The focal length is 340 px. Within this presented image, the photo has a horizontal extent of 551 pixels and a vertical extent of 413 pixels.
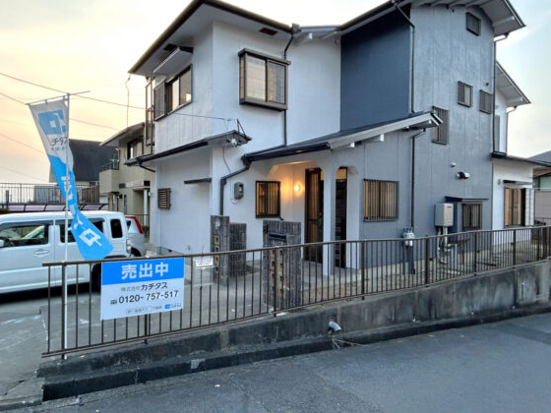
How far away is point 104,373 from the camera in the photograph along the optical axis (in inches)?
134

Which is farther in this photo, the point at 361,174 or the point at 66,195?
the point at 361,174

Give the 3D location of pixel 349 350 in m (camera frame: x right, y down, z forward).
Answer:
(1.04, 2.07, 4.98)

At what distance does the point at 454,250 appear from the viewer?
7429 millimetres

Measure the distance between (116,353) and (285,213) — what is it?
6759mm

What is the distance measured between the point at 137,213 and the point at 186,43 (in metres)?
9.40

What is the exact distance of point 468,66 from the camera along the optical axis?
12136 mm

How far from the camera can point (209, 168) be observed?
910cm

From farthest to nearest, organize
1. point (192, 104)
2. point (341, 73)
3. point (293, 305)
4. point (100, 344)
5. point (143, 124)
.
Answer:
point (143, 124) > point (341, 73) > point (192, 104) > point (293, 305) > point (100, 344)

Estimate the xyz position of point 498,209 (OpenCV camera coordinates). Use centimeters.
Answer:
(809, 12, 1334)

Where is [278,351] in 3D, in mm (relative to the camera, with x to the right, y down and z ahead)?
(24, 1907, 4452)

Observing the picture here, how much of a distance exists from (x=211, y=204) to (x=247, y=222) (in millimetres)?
1146

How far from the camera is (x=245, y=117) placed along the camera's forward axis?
30.5 feet

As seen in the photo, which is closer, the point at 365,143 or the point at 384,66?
the point at 365,143

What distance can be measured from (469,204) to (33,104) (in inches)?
483

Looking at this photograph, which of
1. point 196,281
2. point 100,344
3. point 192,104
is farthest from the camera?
point 192,104

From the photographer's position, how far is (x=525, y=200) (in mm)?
14649

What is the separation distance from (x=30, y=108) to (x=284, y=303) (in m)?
4.36

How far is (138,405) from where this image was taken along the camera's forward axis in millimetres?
3134

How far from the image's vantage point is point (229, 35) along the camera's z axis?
902cm

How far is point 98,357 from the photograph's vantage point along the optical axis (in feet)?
11.3

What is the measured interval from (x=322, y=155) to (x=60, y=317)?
20.3ft

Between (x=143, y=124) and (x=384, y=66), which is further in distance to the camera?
(x=143, y=124)
